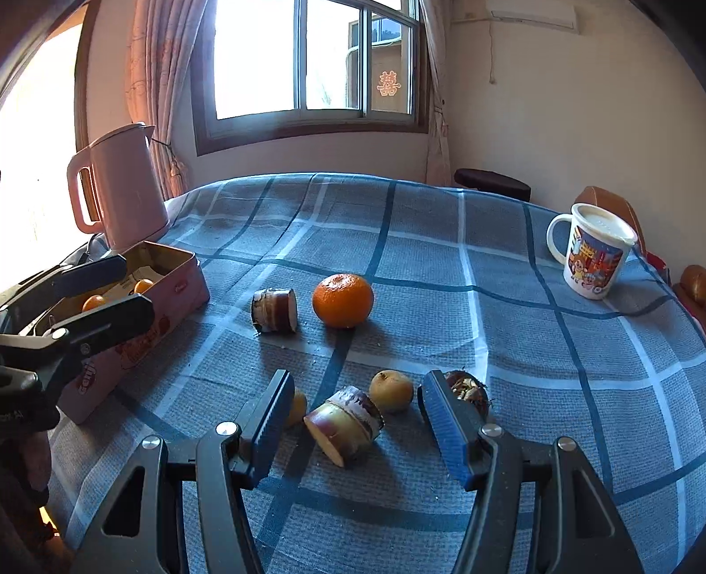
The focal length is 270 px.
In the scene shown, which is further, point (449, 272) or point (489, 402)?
point (449, 272)

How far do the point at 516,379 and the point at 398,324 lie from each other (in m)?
0.106

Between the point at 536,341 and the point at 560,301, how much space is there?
9.4cm

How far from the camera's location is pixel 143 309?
3.70 inches

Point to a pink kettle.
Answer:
(121,189)

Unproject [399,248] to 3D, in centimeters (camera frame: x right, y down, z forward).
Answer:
(5.7, -4.8, 33.1)

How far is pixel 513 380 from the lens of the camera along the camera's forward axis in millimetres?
165

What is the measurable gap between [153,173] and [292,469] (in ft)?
1.713

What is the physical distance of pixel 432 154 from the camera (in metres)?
2.092

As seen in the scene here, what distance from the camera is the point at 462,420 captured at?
7.6 centimetres

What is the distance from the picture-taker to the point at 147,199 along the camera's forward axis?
14.58 inches

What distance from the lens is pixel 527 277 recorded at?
0.925 ft

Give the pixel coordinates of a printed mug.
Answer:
[592, 252]

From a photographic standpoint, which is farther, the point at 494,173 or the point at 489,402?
the point at 494,173

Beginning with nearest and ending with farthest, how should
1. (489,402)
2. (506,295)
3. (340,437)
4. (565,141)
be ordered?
(340,437), (489,402), (506,295), (565,141)

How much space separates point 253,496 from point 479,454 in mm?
118

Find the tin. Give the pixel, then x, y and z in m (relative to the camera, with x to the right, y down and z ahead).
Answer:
[176, 287], at (-0.160, -0.002, 0.211)

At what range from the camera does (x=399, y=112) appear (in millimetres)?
1820

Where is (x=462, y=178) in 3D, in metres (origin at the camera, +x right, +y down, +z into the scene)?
(0.801, -0.809, 1.792)

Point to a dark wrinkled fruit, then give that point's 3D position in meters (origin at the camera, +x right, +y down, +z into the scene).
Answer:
(467,392), at (0.063, 0.057, 0.133)

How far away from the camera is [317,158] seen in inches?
56.75

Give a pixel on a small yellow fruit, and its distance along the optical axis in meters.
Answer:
(392, 390), 0.145 meters
